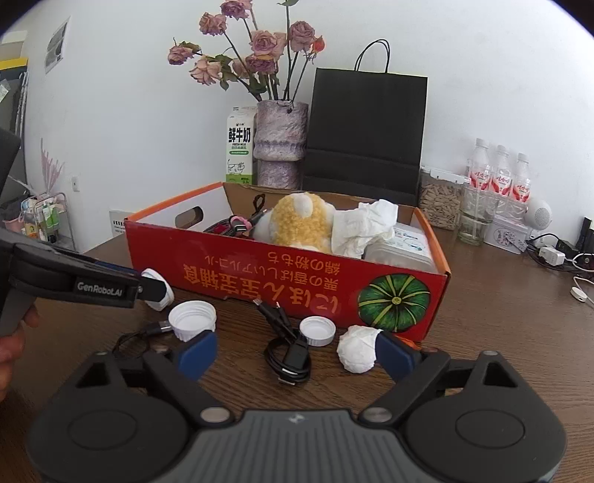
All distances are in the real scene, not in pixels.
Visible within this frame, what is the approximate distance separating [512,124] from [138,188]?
1299 mm

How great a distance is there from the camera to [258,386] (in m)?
0.18

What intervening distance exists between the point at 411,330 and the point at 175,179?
0.93 metres

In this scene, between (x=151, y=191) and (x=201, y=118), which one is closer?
(x=201, y=118)

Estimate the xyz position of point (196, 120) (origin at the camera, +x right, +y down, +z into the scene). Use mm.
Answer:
(-329, -479, 763)

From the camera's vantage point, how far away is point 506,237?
18.71 inches

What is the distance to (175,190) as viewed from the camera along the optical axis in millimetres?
905

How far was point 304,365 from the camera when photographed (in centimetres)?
19.5

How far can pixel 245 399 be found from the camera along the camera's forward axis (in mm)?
170

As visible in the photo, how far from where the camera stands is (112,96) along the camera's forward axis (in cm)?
82.1

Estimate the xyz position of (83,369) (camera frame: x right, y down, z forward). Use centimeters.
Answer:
(-6.7, 3.2, 6.3)

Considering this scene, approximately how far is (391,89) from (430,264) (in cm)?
46.2

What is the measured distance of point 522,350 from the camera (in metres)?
0.21

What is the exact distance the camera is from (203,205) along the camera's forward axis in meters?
0.40

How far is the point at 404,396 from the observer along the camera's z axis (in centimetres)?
6.2

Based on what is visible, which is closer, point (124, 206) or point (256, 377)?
point (256, 377)

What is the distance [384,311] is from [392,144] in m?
0.44

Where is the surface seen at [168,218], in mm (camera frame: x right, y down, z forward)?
(-169, -65, 331)

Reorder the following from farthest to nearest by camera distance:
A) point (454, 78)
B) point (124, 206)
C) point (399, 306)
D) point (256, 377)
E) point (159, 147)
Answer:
point (124, 206)
point (159, 147)
point (454, 78)
point (399, 306)
point (256, 377)

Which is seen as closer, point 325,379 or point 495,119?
point 325,379

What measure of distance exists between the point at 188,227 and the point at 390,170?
16.52 inches

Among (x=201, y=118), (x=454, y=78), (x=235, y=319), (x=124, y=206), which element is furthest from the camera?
(x=124, y=206)

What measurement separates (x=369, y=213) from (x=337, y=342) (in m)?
0.11
